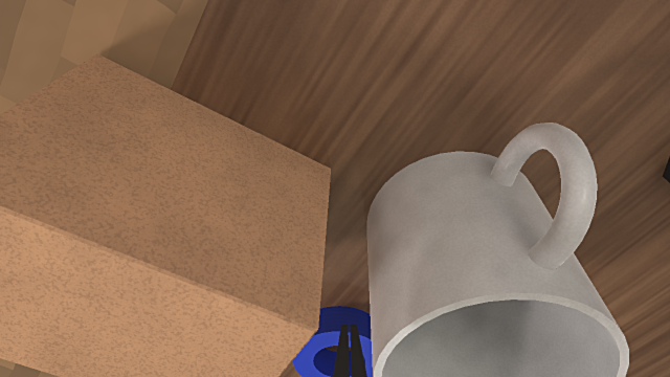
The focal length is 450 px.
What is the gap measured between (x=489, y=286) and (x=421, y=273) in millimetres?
25

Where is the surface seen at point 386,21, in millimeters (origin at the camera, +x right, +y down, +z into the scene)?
(21, -67, 179)

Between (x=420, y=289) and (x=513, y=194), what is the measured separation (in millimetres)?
64

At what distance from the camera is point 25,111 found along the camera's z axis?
0.472 feet

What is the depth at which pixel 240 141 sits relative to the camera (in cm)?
19.4

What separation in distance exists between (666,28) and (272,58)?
0.521 feet

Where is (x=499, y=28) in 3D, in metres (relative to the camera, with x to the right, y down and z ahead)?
(0.066, -0.064, 0.179)

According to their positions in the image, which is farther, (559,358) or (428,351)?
(428,351)

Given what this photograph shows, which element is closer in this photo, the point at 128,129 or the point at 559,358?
the point at 128,129

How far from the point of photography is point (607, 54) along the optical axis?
18.4 cm

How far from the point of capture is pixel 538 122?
0.659 feet

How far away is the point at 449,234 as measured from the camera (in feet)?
0.54

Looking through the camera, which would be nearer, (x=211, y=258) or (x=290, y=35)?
(x=211, y=258)

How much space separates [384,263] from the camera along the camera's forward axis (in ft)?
0.59

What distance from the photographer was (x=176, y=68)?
19.3 cm

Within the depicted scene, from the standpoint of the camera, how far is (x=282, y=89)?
0.20 meters

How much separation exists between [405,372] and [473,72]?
134 mm
